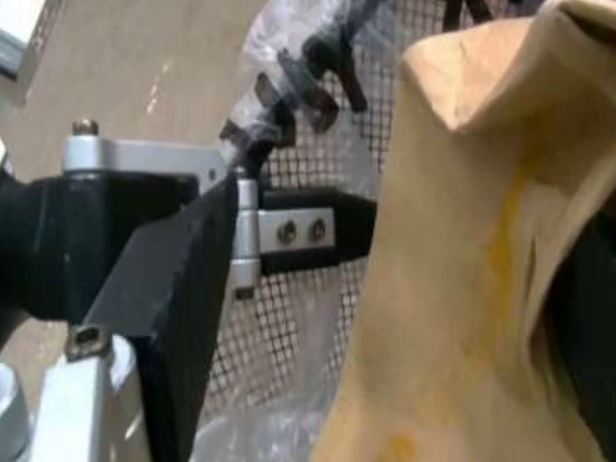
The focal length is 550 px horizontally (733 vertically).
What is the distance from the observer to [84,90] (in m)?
1.263

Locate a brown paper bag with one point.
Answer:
(521, 286)

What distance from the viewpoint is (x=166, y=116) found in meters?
1.048

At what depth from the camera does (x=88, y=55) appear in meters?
1.350

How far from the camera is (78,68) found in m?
1.343

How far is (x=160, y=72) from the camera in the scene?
1149 millimetres
